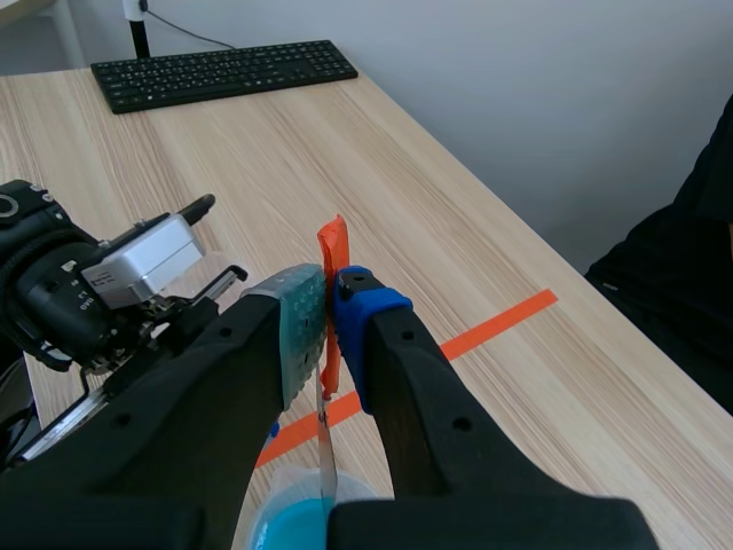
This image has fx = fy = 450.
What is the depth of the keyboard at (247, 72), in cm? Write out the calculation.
Real span: about 40.8 cm
Edge pixels: (101, 89), (348, 61)
Apparent span = sqrt((348 - 101)^2 + (89 - 61)^2) = 249 px
Depth = focal length * real span / apparent span = 450 * 40.8 / 249 = 73.7 cm
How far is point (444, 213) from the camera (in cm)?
61.7
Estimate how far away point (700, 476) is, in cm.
44.0
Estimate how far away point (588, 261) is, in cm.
116.4
